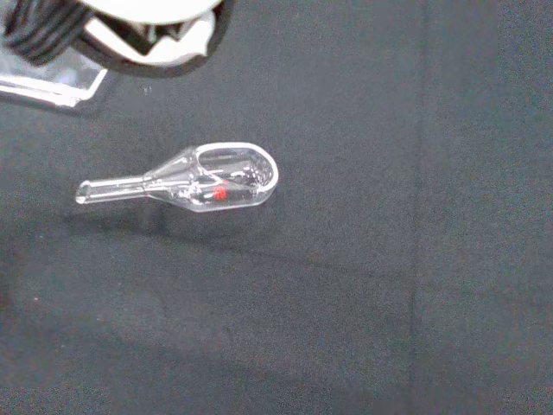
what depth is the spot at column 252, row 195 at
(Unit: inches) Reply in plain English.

The spot at column 252, row 195 sits 11.7 inches from the camera.

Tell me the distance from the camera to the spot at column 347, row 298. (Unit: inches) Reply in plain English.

From the lens, the spot at column 347, row 298 is about 11.0 inches away.

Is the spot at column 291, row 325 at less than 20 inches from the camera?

Yes

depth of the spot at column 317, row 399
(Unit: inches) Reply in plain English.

The camera is separated from the spot at column 317, row 399 by 9.8 inches.

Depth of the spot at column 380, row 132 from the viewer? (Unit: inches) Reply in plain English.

The image puts the spot at column 380, row 132 at a depth of 13.6 inches.

